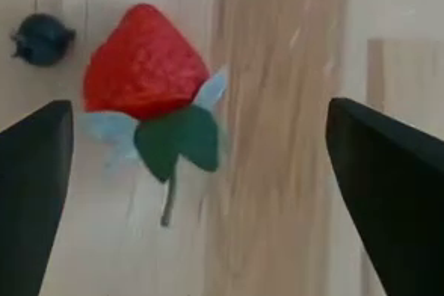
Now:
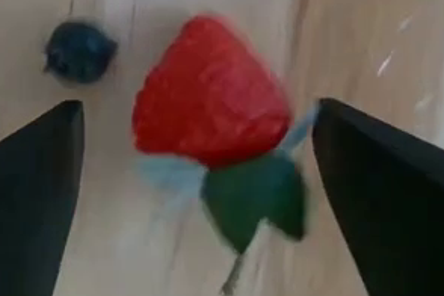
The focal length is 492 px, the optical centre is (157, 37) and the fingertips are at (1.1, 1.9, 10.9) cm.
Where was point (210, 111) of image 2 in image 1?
[140, 76]
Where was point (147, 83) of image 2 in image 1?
[93, 59]
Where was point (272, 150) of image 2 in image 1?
[190, 104]
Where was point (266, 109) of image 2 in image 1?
[185, 72]
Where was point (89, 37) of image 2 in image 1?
[49, 27]
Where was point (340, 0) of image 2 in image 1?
out of view
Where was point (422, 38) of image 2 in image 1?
[323, 14]
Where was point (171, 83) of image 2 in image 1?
[112, 58]
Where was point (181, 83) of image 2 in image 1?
[119, 56]
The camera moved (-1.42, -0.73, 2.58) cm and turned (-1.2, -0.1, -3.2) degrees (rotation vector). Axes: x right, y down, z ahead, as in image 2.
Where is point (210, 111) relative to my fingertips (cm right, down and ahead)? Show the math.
Match in image 1: (140, 76)
Lens distortion: small
With the camera's turn undone = (140, 76) rotated by (1.2, 0.1, 3.2) degrees = (139, 65)
Parallax in x = 139 − 210 = -71 px
Pixels from centre = 139 − 157 = -18 px
Depth = (focal length × move right − pixels from centre × move ahead) / parallax = (492 × (-1.42) − (-18) × 2.58) / (-71) = (-698.64 − (-46.44)) / (-71) = -652.2 / (-71) = 9.2 cm
Right of the camera = (x − centre x) × depth / focal length = (210 − 157) × 9.2 / 492 = 1.0 cm
Down from the camera = (y − centre y) × depth / focal length = (111 − 37) × 9.2 / 492 = 1.4 cm
From the fingertips = (right, down, depth) − fingertips = (1.0, 1.4, 9.2) − (1.1, 1.9, 10.9) = (-0.1, -0.5, -1.7) cm
Would the fingertips close on that exact spot? maybe
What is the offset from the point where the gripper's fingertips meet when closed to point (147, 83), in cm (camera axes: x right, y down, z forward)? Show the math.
Match in image 1: (93, 59)
Lens distortion: small
With the camera's turn undone = (93, 59) rotated by (1.2, 0.1, 3.2) degrees = (93, 45)
Parallax in x = 93 − 147 = -54 px
Pixels from centre = 93 − 157 = -64 px
Depth = (focal length × move right − pixels from centre × move ahead) / parallax = (492 × (-1.42) − (-64) × 2.58) / (-54) = (-698.64 − (-165.12)) / (-54) = -533.52 / (-54) = 9.9 cm
Right of the camera = (x − centre x) × depth / focal length = (147 − 157) × 9.9 / 492 = -0.2 cm
Down from the camera = (y − centre y) × depth / focal length = (83 − 37) × 9.9 / 492 = 0.9 cm
From the fingertips = (right, down, depth) − fingertips = (-0.2, 0.9, 9.9) − (1.1, 1.9, 10.9) = (-1.3, -1.0, -1.0) cm
Would the fingertips close on that exact spot? maybe
